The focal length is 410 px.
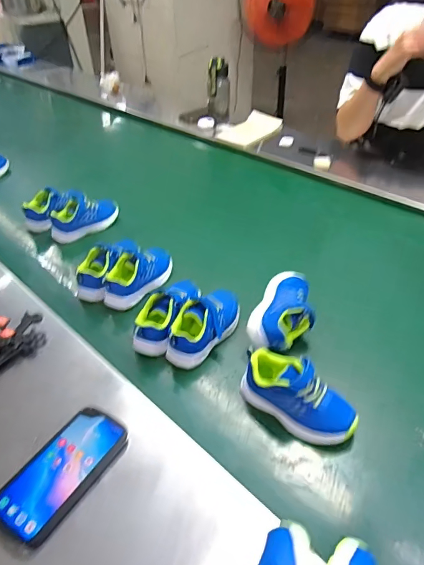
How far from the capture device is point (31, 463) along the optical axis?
49.3 centimetres

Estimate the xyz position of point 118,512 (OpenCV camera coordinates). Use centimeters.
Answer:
(-10.6, 26.1, 46.6)

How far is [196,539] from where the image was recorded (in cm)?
44.6

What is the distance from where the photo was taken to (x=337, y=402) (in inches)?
20.95

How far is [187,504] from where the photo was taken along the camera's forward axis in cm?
46.9

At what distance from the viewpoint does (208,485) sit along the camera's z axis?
0.482 meters

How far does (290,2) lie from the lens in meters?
2.328

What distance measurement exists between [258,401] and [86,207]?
596 millimetres

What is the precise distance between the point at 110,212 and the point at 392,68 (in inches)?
28.78

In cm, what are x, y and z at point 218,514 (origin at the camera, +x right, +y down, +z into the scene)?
(0.7, 26.0, 46.1)

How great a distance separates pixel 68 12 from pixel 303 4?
53.41 inches

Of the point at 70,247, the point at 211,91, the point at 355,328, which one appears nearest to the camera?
the point at 355,328

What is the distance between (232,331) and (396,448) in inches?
11.69

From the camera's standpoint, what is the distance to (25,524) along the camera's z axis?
0.437 meters

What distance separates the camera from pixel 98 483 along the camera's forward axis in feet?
1.593

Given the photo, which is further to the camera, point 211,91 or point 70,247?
point 211,91

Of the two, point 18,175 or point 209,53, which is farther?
point 209,53

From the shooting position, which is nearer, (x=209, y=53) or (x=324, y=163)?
(x=324, y=163)

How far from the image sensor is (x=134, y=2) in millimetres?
2318

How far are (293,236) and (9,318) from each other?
612 mm

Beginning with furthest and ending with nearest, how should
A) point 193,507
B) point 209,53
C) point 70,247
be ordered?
point 209,53 > point 70,247 > point 193,507

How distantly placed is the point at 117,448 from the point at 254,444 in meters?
0.177

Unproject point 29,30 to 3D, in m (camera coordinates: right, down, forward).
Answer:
(-1.016, -1.405, 2.289)
